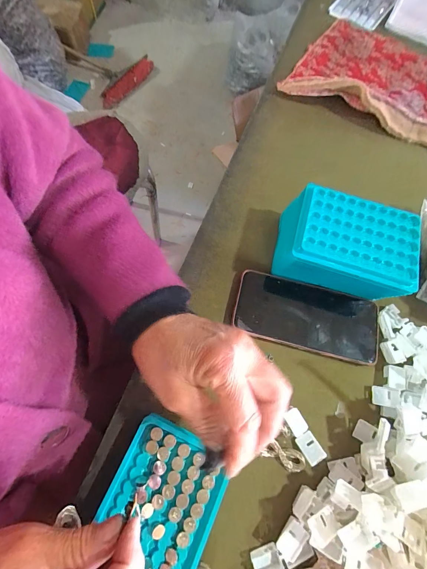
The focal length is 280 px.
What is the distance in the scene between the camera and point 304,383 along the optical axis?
32.4 cm

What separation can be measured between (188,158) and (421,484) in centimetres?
129.8

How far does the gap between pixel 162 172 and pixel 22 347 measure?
1.127 m

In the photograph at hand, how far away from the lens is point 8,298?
0.624ft

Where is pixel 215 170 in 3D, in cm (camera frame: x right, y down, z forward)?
(0.8, -50.4, 124.6)

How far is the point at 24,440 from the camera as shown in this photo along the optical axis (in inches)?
9.22

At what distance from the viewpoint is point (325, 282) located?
33.7cm

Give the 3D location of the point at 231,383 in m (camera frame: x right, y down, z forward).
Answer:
(0.011, 0.064, 0.186)

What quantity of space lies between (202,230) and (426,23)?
62.4 cm

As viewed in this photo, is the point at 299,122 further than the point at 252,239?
Yes

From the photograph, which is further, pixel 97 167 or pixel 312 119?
pixel 312 119

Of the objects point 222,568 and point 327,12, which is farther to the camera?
point 327,12

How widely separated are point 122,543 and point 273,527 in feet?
0.545

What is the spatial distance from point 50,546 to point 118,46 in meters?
1.955

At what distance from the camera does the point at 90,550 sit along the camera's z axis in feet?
0.600

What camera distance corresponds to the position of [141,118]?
131.2cm

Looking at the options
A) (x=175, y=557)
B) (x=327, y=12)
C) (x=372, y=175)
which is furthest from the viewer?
(x=327, y=12)

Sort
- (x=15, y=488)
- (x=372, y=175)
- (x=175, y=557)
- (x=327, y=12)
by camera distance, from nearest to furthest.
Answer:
1. (x=175, y=557)
2. (x=15, y=488)
3. (x=372, y=175)
4. (x=327, y=12)

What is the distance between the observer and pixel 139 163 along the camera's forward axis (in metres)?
0.662

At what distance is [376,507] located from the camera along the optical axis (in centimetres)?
24.8

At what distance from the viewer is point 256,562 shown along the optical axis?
26.4 centimetres

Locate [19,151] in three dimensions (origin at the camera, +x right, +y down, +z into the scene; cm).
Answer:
(-14.3, -9.8, 20.0)

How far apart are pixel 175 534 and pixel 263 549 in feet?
0.284
